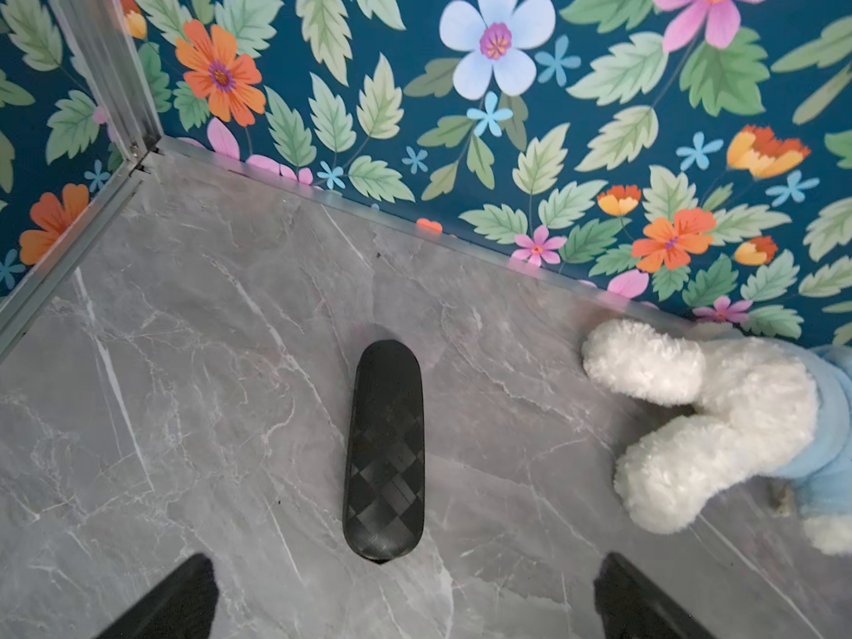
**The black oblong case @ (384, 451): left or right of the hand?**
I'm going with left.

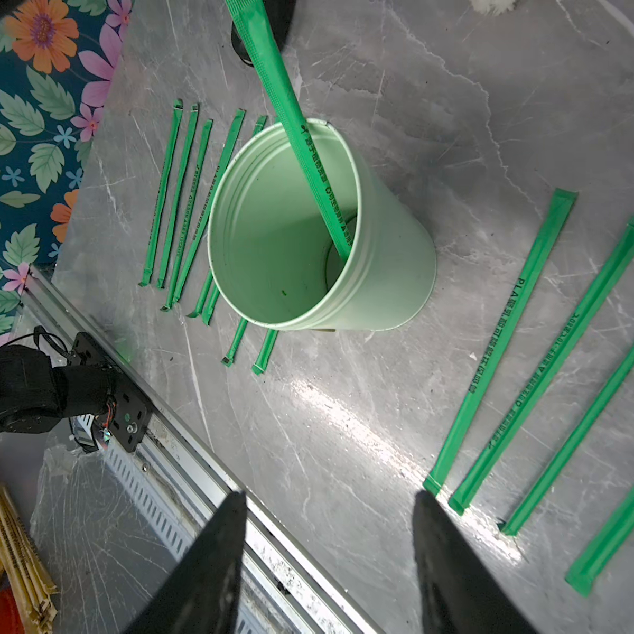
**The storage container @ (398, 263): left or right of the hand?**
I'm going with right.

